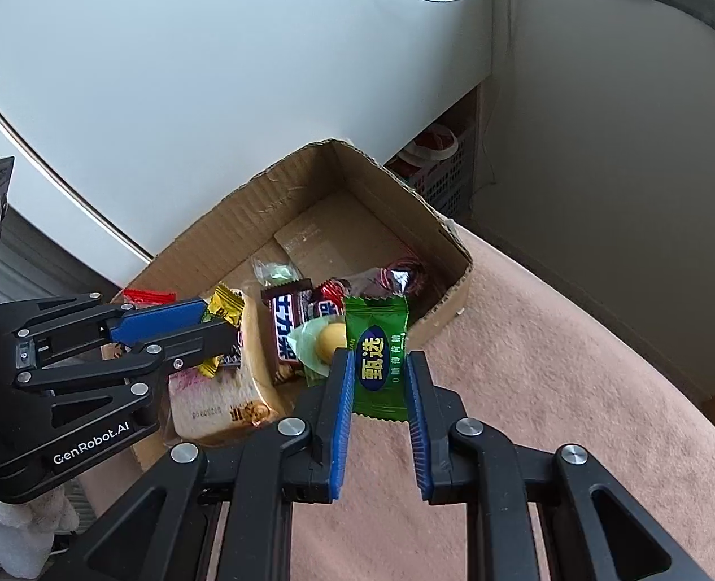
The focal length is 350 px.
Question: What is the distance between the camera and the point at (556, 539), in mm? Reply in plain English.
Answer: Measured from the camera, the point at (556, 539) is 51 mm away.

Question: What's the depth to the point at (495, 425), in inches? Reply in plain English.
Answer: Relative to the camera, the point at (495, 425) sits at a depth of 8.1 in.

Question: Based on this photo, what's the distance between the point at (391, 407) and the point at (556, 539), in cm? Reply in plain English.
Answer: Measured point to point, the point at (391, 407) and the point at (556, 539) are 7.3 cm apart.

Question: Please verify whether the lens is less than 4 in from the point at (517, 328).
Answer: no

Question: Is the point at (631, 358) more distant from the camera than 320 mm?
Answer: no

